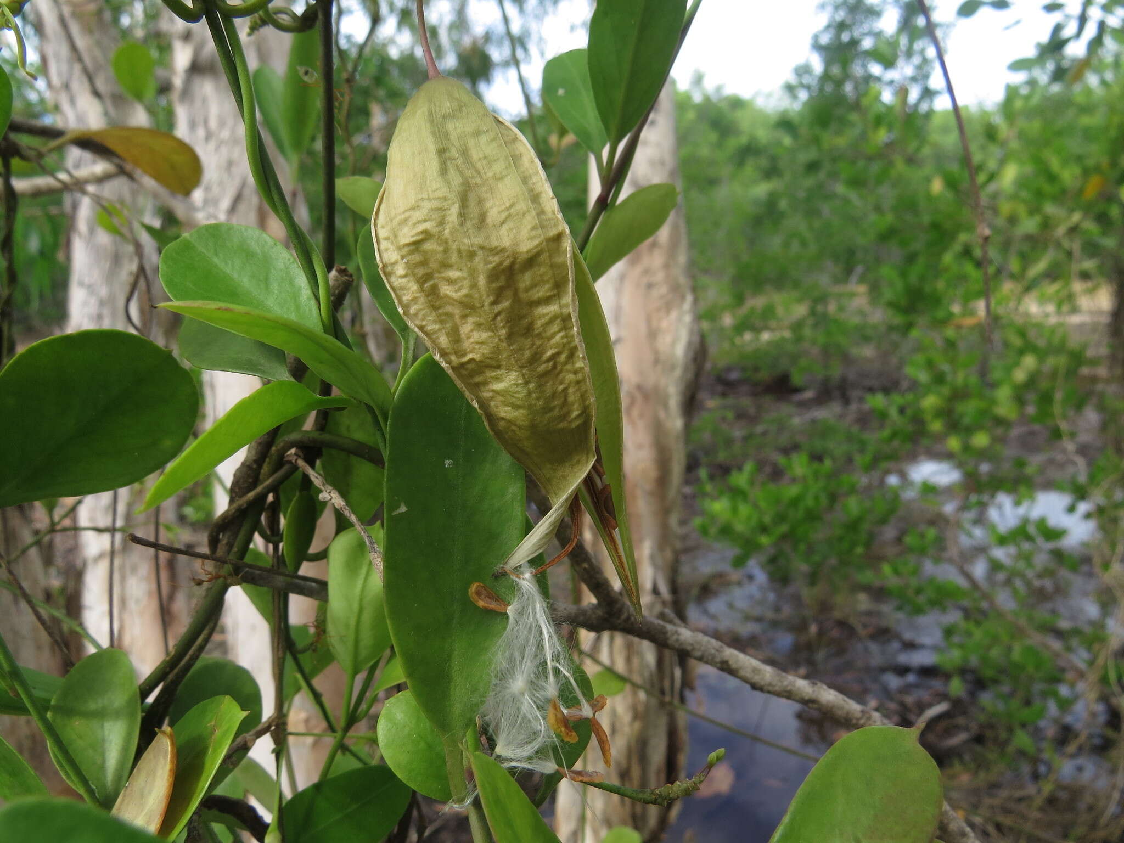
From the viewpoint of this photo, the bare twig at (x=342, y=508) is 17 centimeters away.
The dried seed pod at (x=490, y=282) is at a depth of 14 centimeters.
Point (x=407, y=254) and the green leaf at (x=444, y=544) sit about 5 centimeters from each other.
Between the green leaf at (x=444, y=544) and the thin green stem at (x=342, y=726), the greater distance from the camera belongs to the thin green stem.
